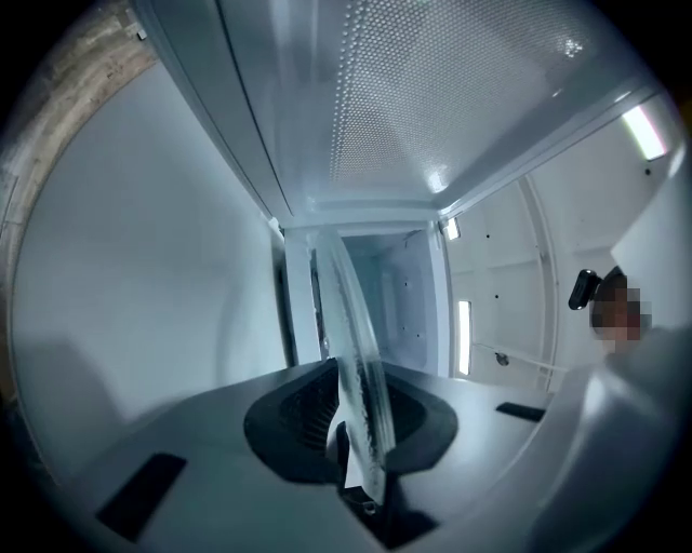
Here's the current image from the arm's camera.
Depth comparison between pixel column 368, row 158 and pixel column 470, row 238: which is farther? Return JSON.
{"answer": "pixel column 470, row 238"}
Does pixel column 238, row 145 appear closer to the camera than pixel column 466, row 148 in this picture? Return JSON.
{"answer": true}
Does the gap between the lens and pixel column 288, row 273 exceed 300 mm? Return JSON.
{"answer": false}
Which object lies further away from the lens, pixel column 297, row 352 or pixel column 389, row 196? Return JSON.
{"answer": "pixel column 297, row 352"}
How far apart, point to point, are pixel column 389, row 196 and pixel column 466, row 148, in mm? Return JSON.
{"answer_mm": 84}
